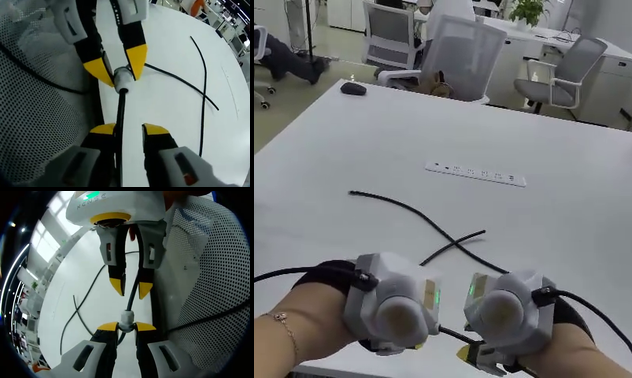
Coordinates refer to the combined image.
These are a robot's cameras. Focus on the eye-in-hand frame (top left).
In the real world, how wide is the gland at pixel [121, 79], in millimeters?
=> 20
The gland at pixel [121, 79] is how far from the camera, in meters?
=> 0.107
